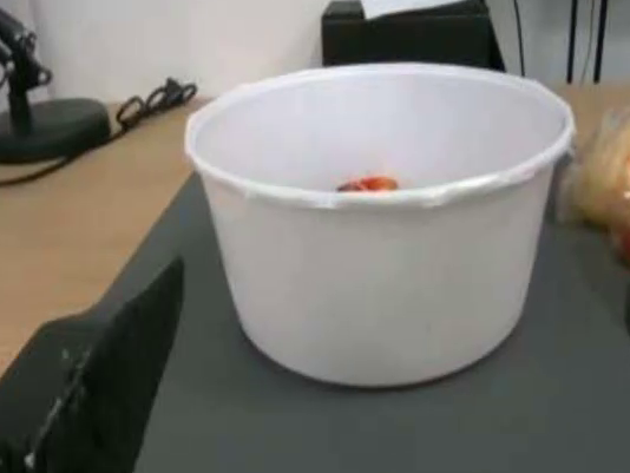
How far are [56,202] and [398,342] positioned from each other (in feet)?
1.343

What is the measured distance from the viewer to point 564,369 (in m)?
0.300

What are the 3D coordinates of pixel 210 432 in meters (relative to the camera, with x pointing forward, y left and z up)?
(0.292, 0.052, -0.075)

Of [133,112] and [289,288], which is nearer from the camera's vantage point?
[289,288]

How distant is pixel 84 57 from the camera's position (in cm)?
87.7

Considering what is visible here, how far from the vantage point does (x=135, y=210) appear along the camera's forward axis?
0.536 metres

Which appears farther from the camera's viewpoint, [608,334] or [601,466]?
[608,334]

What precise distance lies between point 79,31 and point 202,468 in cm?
72.6

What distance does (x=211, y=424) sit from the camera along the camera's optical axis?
296 mm

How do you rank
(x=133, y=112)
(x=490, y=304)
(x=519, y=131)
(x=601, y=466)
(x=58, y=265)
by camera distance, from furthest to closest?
(x=133, y=112) > (x=58, y=265) > (x=519, y=131) > (x=490, y=304) > (x=601, y=466)

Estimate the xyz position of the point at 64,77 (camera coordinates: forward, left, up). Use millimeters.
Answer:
(891, 368, 175)

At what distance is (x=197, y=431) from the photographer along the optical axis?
29.3 centimetres

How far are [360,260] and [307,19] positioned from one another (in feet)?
1.993

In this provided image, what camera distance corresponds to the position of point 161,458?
0.280 metres

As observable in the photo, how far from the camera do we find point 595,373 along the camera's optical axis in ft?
0.966

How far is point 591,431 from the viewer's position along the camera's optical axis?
0.263m

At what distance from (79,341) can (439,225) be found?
185mm

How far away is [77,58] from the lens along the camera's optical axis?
0.880 meters

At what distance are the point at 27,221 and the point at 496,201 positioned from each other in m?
0.438

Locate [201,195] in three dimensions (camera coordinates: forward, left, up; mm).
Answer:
(548, 104, 28)

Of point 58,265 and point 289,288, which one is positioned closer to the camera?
point 289,288

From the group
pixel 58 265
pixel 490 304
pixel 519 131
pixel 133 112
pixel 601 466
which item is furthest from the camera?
pixel 133 112

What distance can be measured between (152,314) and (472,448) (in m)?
0.196
